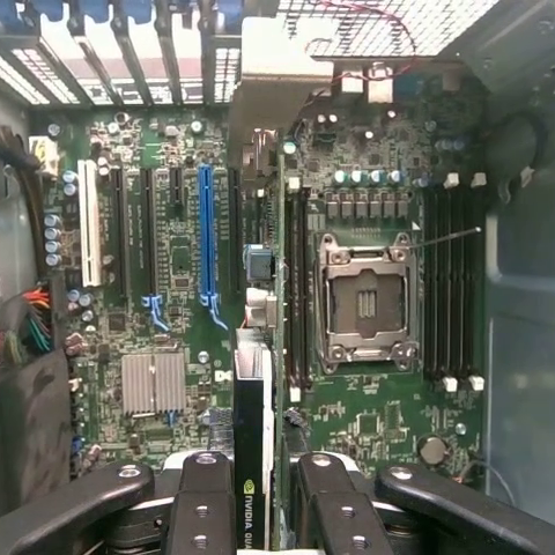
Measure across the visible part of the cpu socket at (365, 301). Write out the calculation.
Physical span: about 8.4 cm
Endpoints: (365, 247), (367, 361)
Apparent span = sqrt((367 - 365)^2 + (361 - 247)^2) = 114 px
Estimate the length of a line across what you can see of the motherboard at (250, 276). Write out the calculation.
Physical span: about 30.5 cm
Endpoints: (64, 276), (480, 276)
Apparent span = 480 - 64 = 416 px
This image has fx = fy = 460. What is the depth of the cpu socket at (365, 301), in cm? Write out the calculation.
Distance = focal length * physical span / apparent span = 460 * 8.4 / 114 = 33.9 cm
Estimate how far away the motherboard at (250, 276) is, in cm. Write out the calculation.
Distance = focal length * physical span / apparent span = 460 * 30.5 / 416 = 33.7 cm
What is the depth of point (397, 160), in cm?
33.2
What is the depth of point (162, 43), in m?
0.225
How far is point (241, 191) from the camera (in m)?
0.324
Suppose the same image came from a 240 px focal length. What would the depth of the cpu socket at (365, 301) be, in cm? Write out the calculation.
Distance = focal length * physical span / apparent span = 240 * 8.4 / 114 = 17.7 cm
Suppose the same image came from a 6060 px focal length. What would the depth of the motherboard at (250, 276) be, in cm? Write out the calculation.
Distance = focal length * physical span / apparent span = 6060 * 30.5 / 416 = 444.3 cm
